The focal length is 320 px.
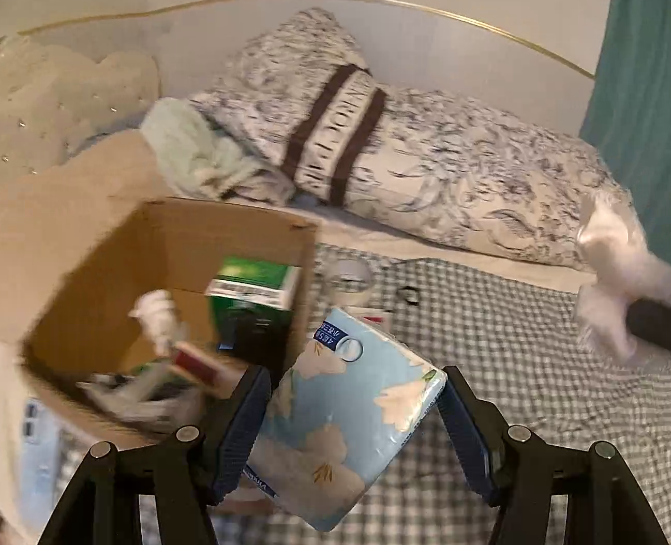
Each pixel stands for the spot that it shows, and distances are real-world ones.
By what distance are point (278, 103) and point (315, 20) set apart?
46.1cm

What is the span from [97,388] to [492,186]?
0.67 metres

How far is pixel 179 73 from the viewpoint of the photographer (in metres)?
1.18

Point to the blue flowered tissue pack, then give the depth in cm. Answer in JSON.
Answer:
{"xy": [344, 417], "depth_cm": 9.9}

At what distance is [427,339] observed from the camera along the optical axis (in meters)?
0.42

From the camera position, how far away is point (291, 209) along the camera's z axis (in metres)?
0.67

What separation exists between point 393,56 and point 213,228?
1.08 m

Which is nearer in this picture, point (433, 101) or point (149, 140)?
point (149, 140)

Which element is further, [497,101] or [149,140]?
[497,101]

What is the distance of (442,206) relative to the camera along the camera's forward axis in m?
0.55

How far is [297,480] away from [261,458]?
1.7cm

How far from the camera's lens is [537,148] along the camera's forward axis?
704 mm

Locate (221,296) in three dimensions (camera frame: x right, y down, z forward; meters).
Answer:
(-0.123, 0.024, 0.327)

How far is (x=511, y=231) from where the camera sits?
562mm

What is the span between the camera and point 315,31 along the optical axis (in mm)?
711

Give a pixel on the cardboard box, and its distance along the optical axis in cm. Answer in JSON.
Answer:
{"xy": [168, 246], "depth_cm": 38.0}

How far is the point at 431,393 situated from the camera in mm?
98

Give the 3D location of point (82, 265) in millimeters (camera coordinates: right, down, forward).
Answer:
(-243, -11, 234)

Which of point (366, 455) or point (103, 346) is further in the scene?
point (103, 346)
